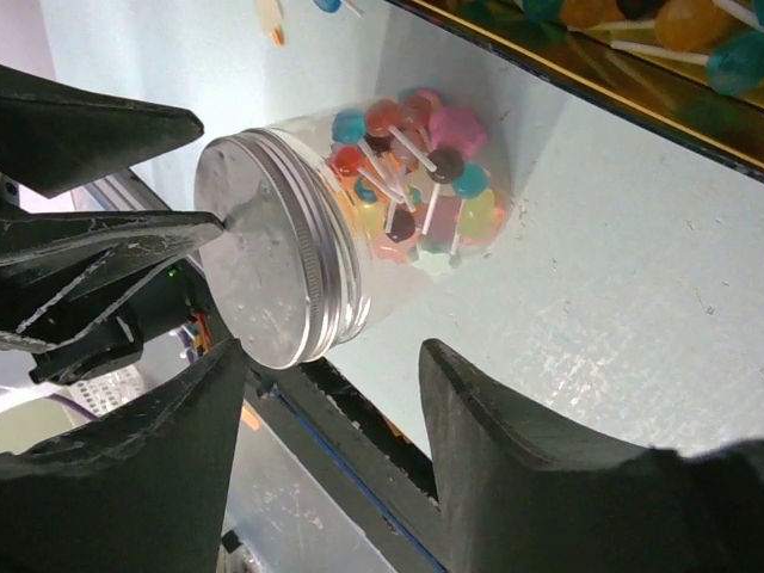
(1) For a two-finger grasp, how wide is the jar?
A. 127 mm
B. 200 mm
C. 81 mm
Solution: C.
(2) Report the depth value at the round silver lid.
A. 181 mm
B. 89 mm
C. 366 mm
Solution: A.
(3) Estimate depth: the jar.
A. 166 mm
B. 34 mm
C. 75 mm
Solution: A.
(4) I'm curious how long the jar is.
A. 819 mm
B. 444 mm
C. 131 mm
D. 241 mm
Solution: C.
